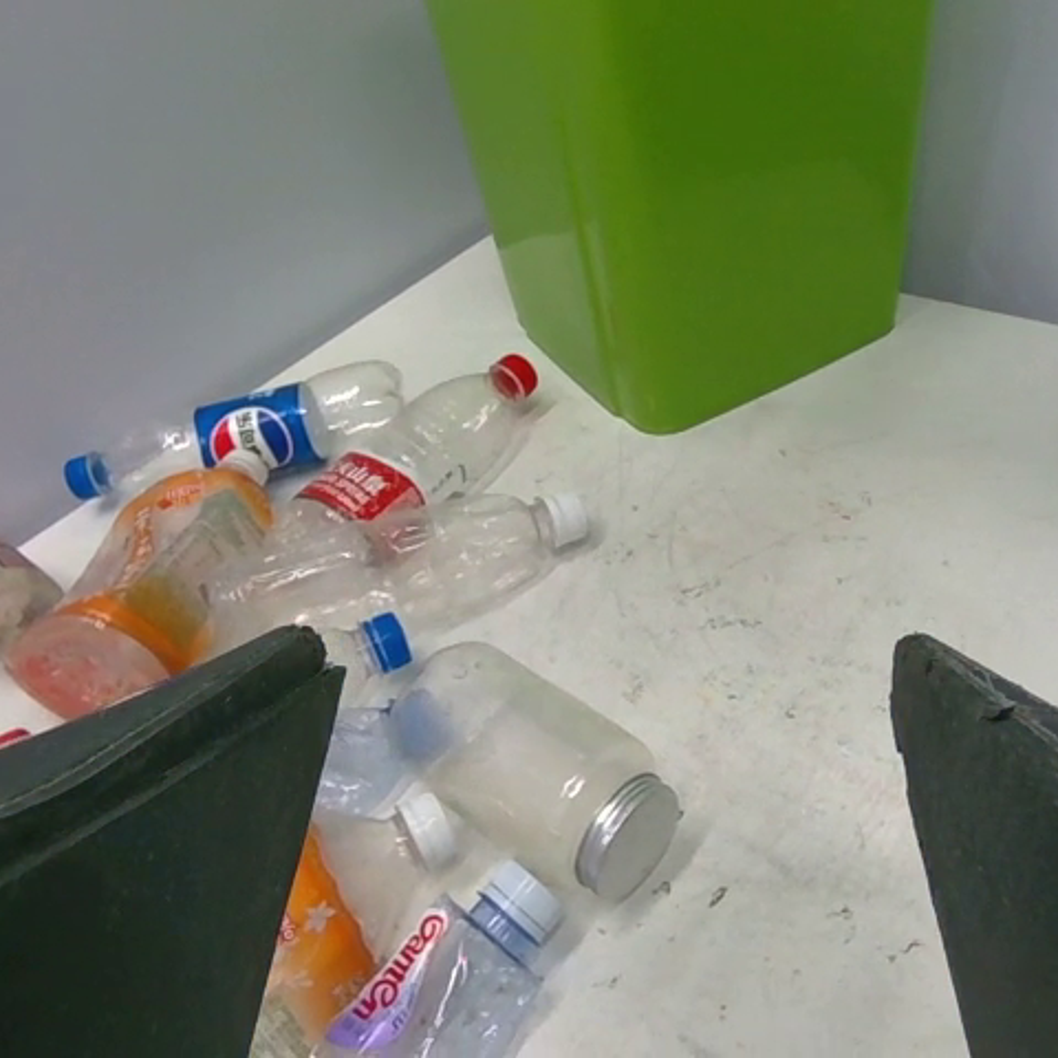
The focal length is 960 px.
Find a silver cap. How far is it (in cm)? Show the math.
Pixel: (627, 838)
Opposite edges: (594, 890), (664, 784)
Size in the image = sqrt((664 - 594)**2 + (890 - 784)**2) = 127 px
Physical size ~ 5.1 cm
Depth = focal length * physical size / size in the image = 960 * 5.1 / 127 = 38.6 cm
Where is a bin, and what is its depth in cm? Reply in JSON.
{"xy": [693, 126], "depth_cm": 52.1}
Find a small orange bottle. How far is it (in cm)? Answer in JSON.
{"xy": [120, 638], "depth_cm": 47.0}
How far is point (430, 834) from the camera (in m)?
0.407
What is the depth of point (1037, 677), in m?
0.476
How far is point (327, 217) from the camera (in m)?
0.785
